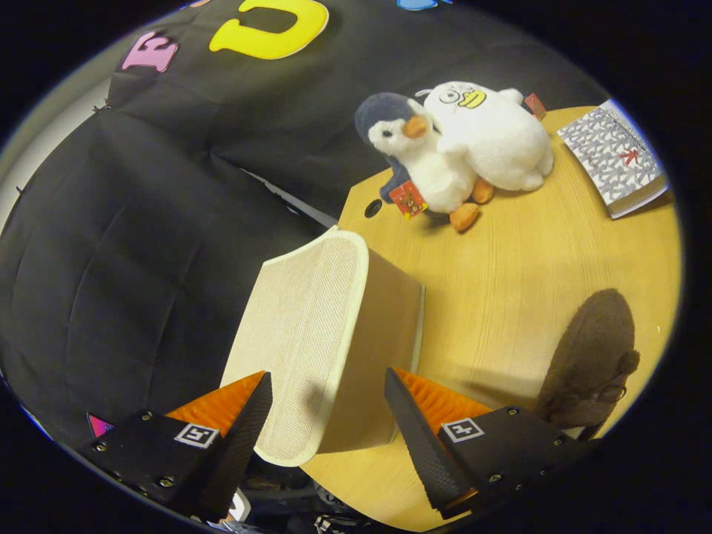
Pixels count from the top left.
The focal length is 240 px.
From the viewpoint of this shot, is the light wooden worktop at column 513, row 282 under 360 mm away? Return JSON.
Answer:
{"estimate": true}
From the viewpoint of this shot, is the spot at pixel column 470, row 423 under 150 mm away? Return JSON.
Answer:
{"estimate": true}
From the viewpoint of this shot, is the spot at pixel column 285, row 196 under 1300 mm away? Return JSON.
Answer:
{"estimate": true}
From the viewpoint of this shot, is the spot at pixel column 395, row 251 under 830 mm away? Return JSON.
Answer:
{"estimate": true}
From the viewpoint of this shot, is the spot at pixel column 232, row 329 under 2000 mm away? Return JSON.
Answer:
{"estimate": true}
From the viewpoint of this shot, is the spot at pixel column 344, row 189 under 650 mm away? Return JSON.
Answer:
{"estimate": false}
